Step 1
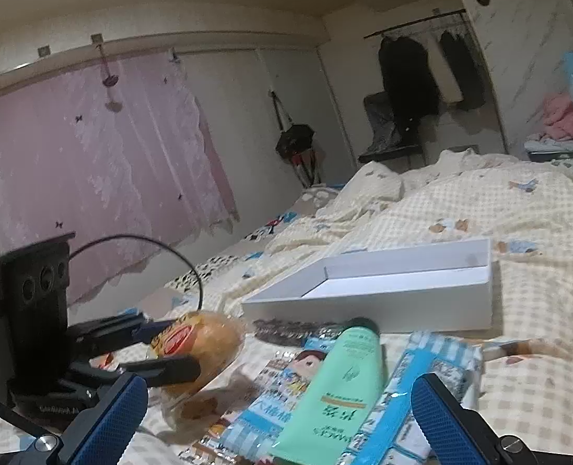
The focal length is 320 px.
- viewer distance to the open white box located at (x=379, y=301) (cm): 26
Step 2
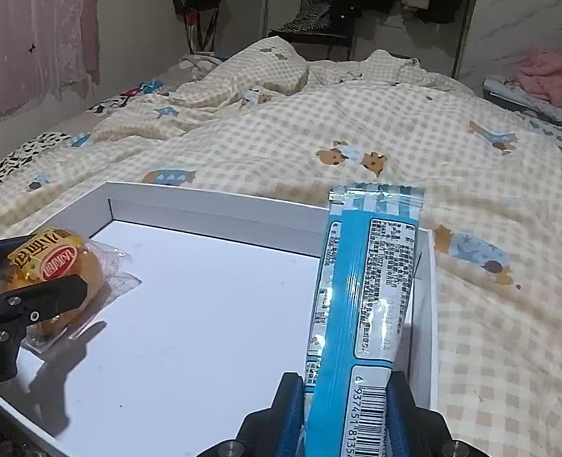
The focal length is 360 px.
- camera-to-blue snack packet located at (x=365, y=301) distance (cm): 12
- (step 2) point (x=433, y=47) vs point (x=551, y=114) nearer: point (x=551, y=114)
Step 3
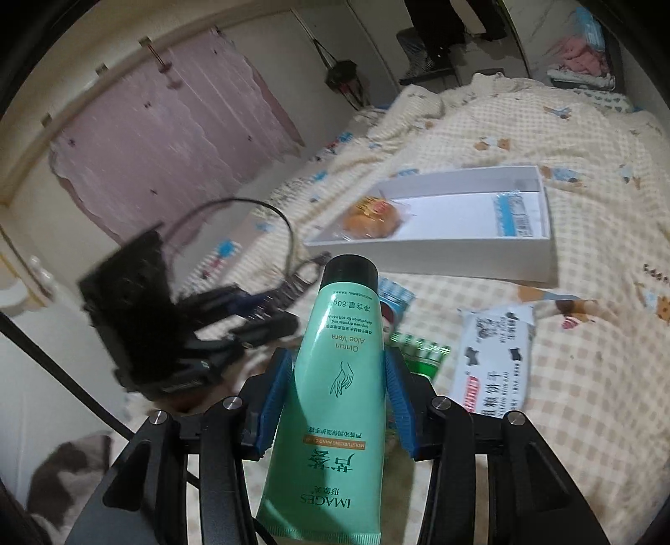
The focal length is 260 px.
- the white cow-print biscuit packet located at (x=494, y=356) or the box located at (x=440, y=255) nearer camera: white cow-print biscuit packet
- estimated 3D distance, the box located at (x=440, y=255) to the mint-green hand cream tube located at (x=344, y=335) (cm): 13
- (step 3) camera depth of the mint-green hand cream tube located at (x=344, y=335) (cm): 12
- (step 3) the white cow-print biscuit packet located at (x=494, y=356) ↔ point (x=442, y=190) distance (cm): 29
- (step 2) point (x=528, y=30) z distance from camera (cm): 131
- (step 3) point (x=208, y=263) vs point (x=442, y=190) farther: point (x=208, y=263)
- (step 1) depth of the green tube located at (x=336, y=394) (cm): 17
